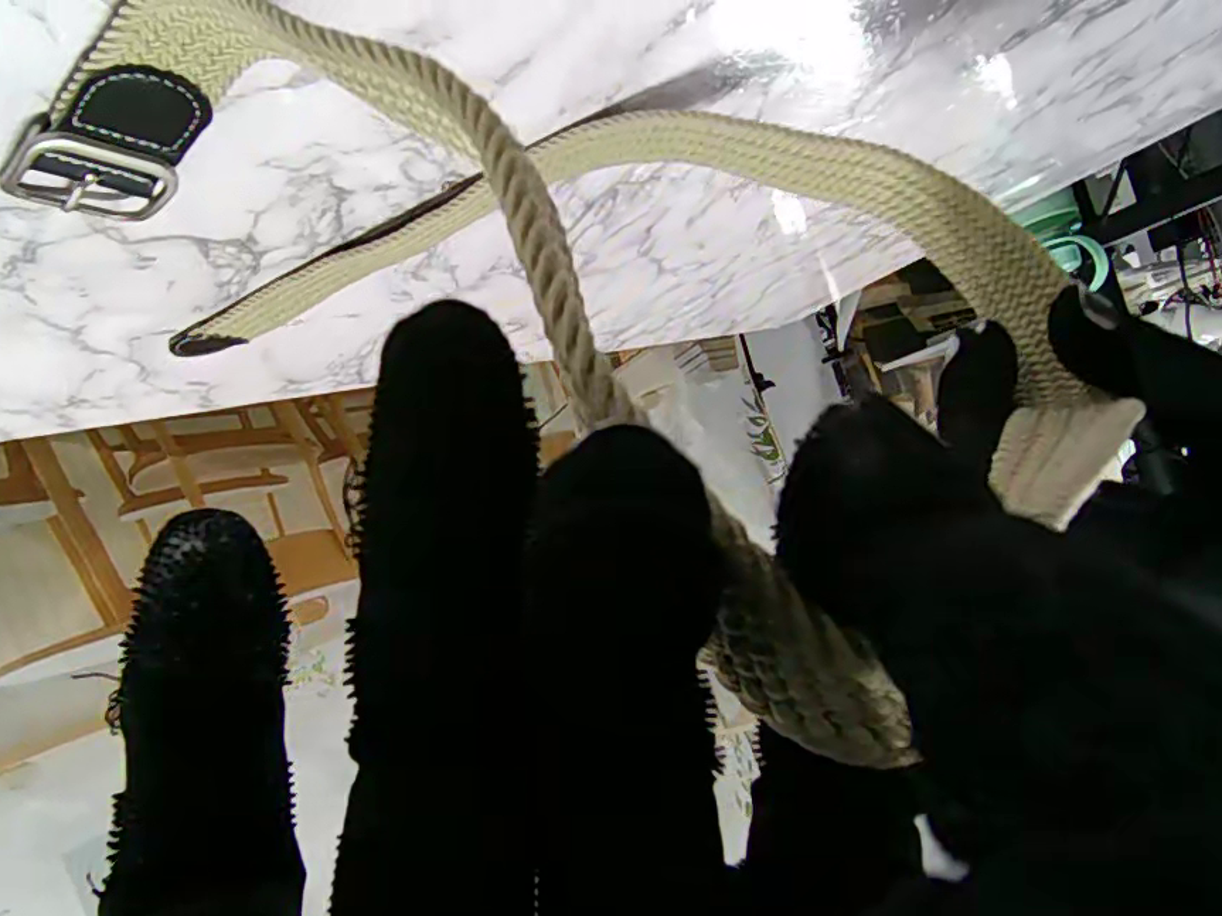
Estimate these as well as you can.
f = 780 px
Query: Could you tell me how long the metal buckle at x=102, y=160 is in the real world, in mm?
Result: 51 mm
Query: How much distance separates the camera from the metal buckle at x=102, y=160, in mm?
Result: 238 mm
